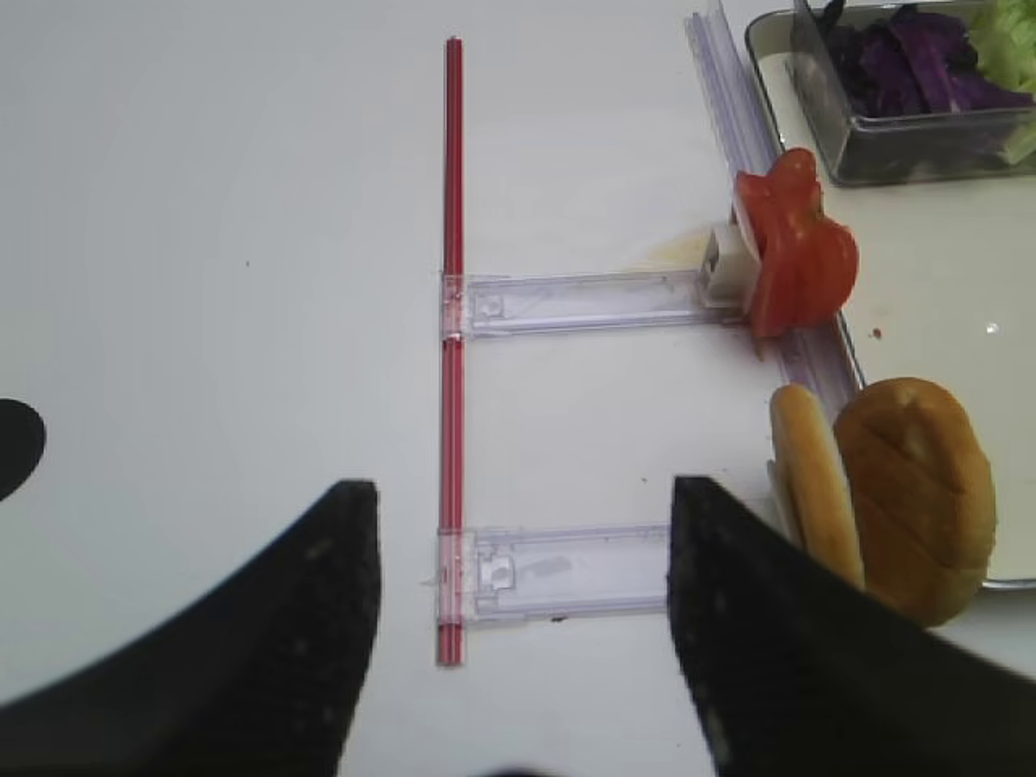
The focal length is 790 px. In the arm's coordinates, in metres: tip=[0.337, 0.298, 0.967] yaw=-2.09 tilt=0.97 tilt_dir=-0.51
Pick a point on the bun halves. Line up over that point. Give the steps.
Bun halves: pixel (884, 494)
Going straight down, the gripper lands at: (528, 745)
Gap right in the image: about 0.129 m
Gap up in the image: about 0.072 m
Image right, in the arm's axes = (cos(yaw), sin(yaw)) = (cos(-2.09), sin(-2.09)) = (-0.496, -0.868)
Image up, in the arm's axes = (-sin(yaw), cos(yaw)) = (0.868, -0.496)
Move = gap right * image right + gap up * image up = 0.129 * (-0.496, -0.868) + 0.072 * (0.868, -0.496) = (-0.001, -0.148) m
Target = tip + move = (0.337, 0.298) + (-0.001, -0.148) = (0.336, 0.150) m
Length of the move = sqrt((-0.001)^2 + (-0.148)^2) = 0.148 m
Already lined up (within 0.02 m)? 0.148 >= 0.02, so no
